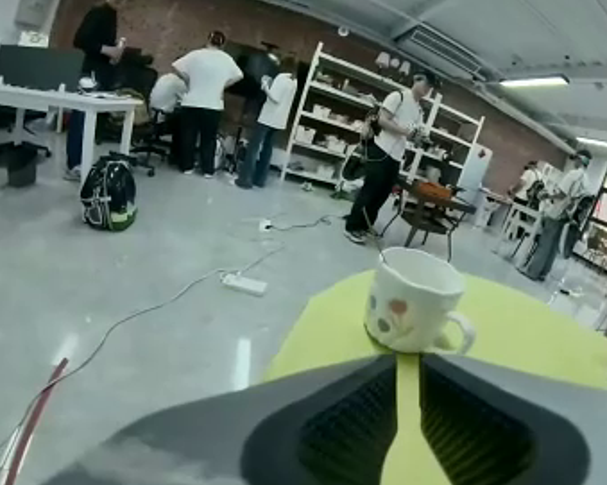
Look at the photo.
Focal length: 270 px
Q: Depth to the surface at column 369, row 36, please.
A: About 347 centimetres.
Q: How far off is the surface at column 294, row 144 from whoever took this picture?
A: It's roughly 390 centimetres from the lens.
Q: distance camera the cup
A: 24 centimetres.
